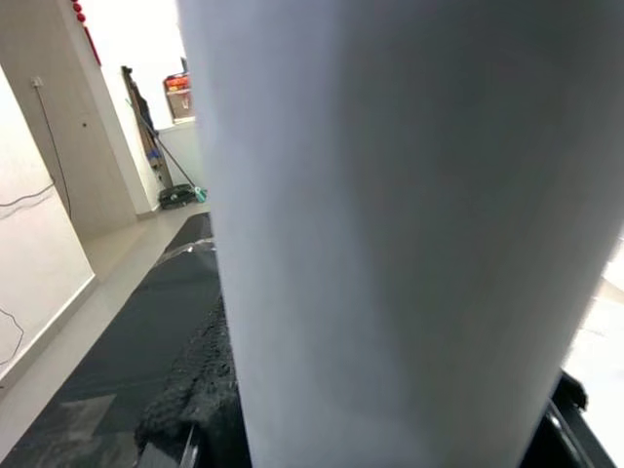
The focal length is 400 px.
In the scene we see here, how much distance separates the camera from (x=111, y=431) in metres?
0.35

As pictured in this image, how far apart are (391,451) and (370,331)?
0.02 m

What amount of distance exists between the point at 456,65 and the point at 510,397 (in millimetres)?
49

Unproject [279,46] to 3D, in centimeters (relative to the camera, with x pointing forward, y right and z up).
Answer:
(5.0, -0.5, 2.4)

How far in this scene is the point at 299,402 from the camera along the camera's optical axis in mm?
64

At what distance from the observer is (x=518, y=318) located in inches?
2.20

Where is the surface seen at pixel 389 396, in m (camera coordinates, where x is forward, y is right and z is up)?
(0.060, 0.011, -0.025)

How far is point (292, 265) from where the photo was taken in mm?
57

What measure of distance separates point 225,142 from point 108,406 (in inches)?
16.41

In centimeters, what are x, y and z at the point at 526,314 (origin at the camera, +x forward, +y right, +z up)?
(5.6, 3.0, -1.1)

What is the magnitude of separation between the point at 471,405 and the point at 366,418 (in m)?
0.02

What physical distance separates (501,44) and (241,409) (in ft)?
0.22

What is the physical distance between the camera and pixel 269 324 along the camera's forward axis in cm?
6.2

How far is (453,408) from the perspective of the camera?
60 mm

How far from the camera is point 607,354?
306 mm

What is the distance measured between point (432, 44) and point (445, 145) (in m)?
0.01

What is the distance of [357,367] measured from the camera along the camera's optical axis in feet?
0.20

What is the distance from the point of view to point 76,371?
1.455ft
